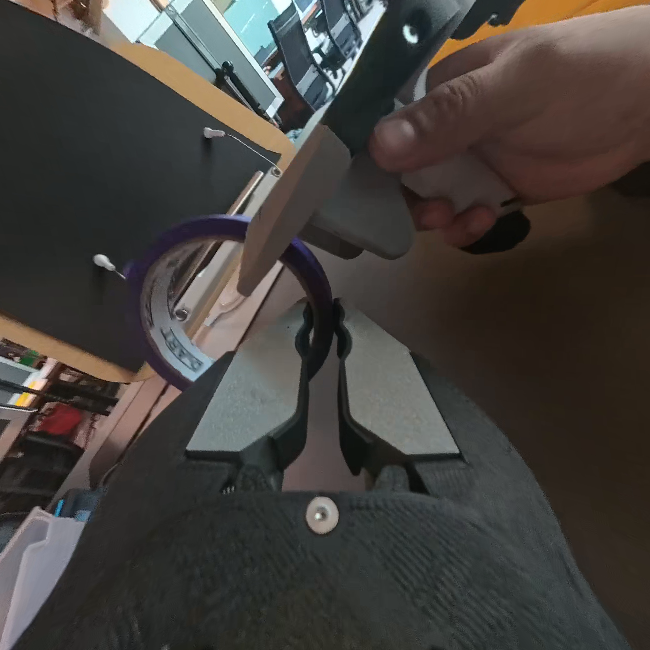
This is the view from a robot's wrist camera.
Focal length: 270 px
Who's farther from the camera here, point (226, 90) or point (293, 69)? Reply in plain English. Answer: Point (293, 69) is the more distant one.
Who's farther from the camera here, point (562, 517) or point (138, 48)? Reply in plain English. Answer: Point (138, 48) is the more distant one.
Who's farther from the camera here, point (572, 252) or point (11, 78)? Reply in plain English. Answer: Point (11, 78) is the more distant one.
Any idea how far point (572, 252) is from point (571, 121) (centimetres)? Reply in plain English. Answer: It comes to 8.7 centimetres.
